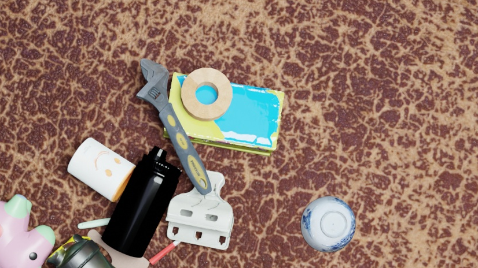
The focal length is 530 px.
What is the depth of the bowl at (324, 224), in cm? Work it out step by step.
Edge pixels: (328, 196), (328, 252)
True span across the line of sight ≈ 11.1 cm
Span in the image = 252 - 196 = 56 px
Distance = focal length × true span / span in the image = 530 × 11.1 / 56 = 105.1 cm
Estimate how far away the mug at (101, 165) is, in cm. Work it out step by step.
Edge pixels: (74, 152), (125, 185)
True span across the line of sight ≈ 11.6 cm
Span in the image = √((125 - 74)² + (185 - 152)²) = 61 px
Distance = focal length × true span / span in the image = 530 × 11.6 / 61 = 100.8 cm
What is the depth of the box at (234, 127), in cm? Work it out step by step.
Edge pixels: (169, 99), (280, 119)
True span across the line of sight ≈ 22.0 cm
Span in the image = √((280 - 169)² + (119 - 99)²) = 113 px
Distance = focal length × true span / span in the image = 530 × 22.0 / 113 = 103.2 cm
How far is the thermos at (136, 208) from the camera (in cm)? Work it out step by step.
Edge pixels: (167, 151), (116, 251)
True span across the line of sight ≈ 20.8 cm
Span in the image = √((167 - 116)² + (251 - 151)²) = 112 px
Distance = focal length × true span / span in the image = 530 × 20.8 / 112 = 98.4 cm
